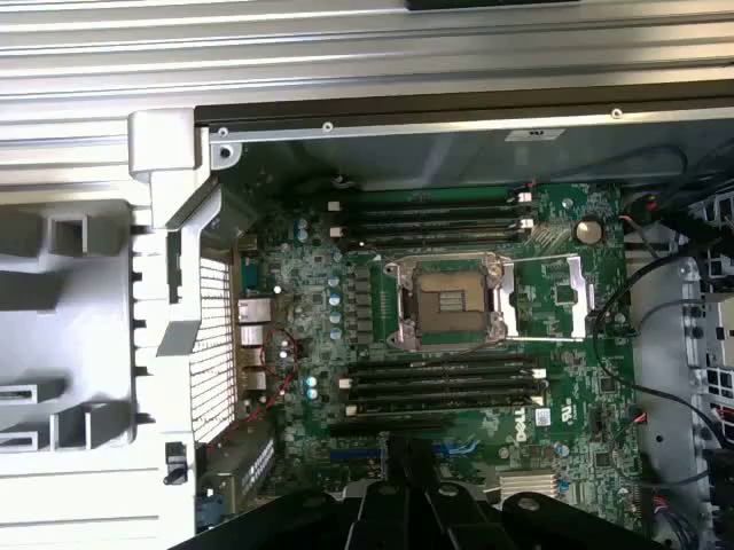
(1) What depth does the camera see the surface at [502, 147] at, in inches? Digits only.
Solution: 10.7
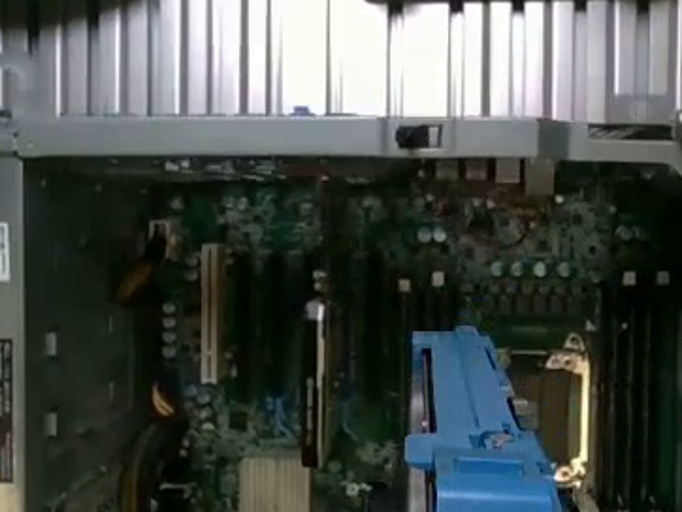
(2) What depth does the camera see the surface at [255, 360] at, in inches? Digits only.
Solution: 18.8
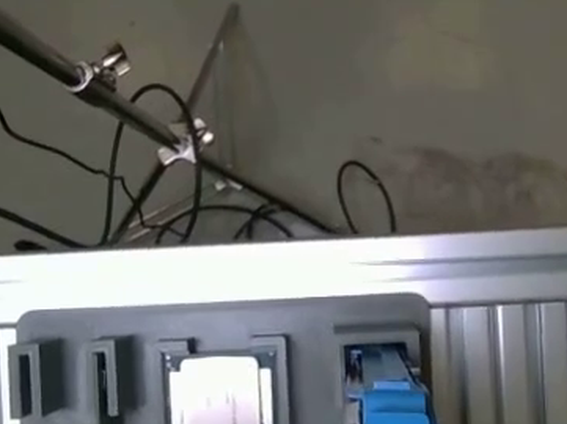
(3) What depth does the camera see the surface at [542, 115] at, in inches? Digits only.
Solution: 45.2
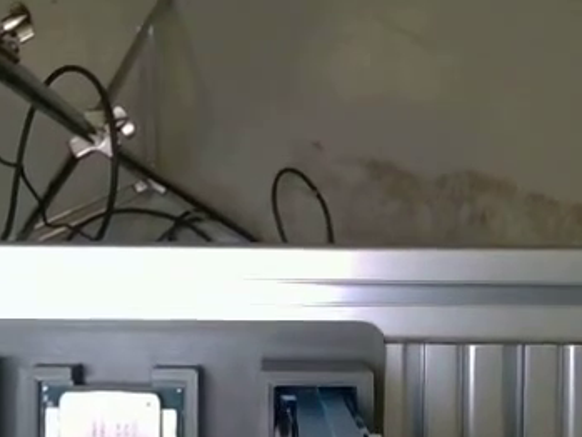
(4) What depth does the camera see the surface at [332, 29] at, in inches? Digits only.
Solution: 46.0
